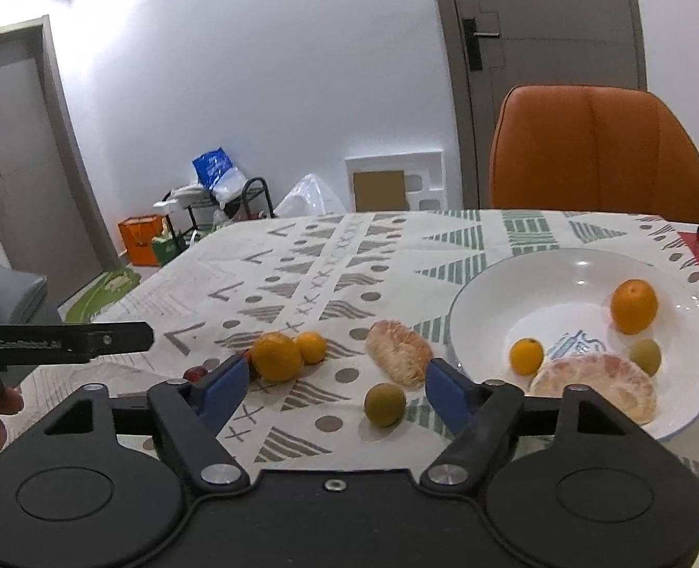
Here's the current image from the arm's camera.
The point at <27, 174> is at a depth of 1.8 m.
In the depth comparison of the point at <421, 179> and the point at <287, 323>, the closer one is the point at <287, 323>.
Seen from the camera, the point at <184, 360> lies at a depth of 0.3 m.
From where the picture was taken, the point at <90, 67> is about 1.9 m away.
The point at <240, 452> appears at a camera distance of 0.2 m.
